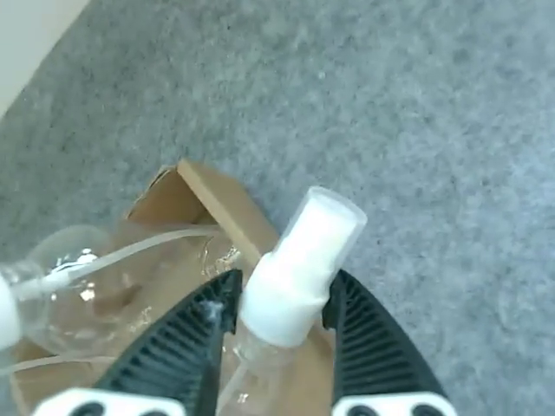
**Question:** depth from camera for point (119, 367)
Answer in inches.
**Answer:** The depth is 3.1 inches.

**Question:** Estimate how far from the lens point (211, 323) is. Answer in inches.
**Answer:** Around 3.8 inches.

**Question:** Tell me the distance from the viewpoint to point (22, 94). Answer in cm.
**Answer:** The camera is 28.5 centimeters from point (22, 94).

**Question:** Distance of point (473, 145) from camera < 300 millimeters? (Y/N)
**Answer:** Y.

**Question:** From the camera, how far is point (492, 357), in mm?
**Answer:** Close to 144 millimeters.

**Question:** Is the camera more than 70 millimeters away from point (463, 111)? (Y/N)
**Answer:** Y.

